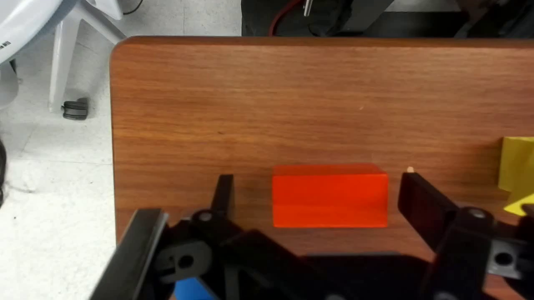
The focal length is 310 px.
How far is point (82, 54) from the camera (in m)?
0.945
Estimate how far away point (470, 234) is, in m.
0.097
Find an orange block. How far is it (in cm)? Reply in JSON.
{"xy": [329, 201], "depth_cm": 15.7}
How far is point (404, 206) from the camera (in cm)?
15.7
